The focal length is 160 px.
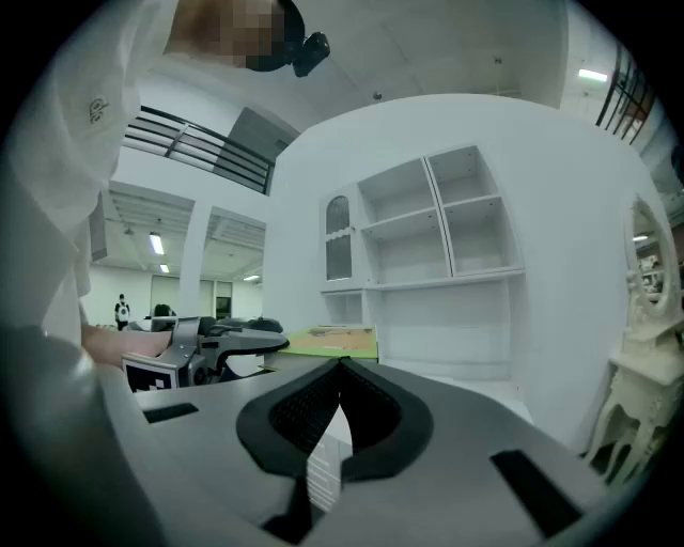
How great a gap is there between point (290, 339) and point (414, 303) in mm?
793

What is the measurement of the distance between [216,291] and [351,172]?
744.9cm

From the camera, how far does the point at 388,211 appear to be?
101.0 centimetres

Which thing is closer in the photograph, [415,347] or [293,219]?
[415,347]

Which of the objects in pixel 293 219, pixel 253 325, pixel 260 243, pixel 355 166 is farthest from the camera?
pixel 260 243

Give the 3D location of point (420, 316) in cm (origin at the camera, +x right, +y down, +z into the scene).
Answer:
(43.6, 24.1, 83.1)

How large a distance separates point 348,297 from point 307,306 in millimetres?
495

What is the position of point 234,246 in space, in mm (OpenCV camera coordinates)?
(-2291, -585, 3036)

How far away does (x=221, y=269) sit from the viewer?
15.694ft

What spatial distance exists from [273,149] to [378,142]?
459.3 centimetres

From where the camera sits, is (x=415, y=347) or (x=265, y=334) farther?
(x=415, y=347)

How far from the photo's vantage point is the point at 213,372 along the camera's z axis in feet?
0.472

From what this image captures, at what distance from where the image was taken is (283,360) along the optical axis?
0.183 meters

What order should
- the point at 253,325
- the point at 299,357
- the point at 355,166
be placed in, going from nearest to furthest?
the point at 299,357 < the point at 253,325 < the point at 355,166

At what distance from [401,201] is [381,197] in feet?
0.466

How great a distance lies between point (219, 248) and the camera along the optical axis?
10.121ft

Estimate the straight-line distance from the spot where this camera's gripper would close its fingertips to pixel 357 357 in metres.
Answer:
0.078

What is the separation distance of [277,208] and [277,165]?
105.9 cm

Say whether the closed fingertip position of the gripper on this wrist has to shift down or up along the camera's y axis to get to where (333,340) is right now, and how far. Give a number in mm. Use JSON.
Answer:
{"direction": "down", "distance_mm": 53}

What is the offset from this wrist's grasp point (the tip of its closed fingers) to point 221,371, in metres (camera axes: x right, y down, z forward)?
(-0.141, 0.067, 0.046)

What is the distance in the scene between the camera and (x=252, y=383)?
6.6 centimetres

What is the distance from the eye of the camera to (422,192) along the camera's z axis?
0.879 meters

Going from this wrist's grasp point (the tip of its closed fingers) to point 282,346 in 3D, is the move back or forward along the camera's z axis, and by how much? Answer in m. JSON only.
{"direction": "forward", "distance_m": 0.084}

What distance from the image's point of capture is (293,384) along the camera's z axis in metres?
0.070

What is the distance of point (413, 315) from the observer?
2.811ft

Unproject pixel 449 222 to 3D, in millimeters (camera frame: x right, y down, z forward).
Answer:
(555, -264, 725)

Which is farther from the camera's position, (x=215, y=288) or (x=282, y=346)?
(x=215, y=288)
